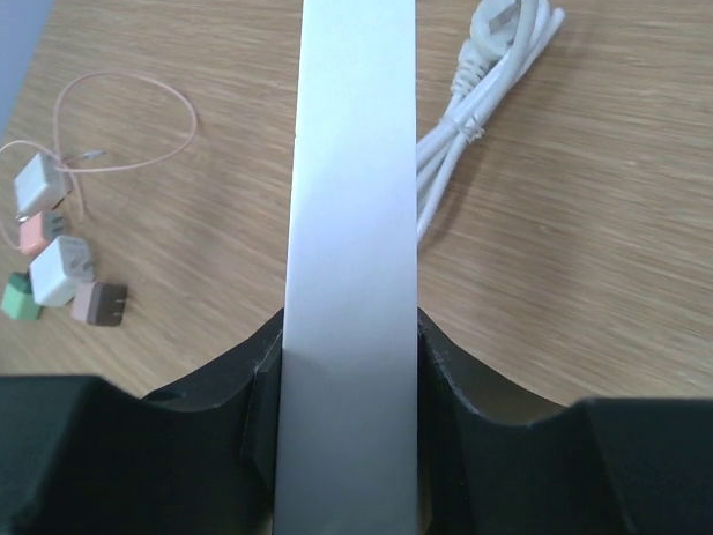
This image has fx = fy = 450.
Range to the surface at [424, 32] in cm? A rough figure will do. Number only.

33

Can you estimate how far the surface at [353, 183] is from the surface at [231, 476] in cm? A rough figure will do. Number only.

7

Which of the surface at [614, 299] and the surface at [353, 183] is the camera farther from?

surface at [614, 299]

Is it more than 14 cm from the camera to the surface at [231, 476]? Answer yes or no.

No.

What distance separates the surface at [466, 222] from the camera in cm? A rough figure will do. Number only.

29

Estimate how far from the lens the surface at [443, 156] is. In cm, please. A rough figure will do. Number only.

28

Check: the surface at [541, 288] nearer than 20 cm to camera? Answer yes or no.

No.

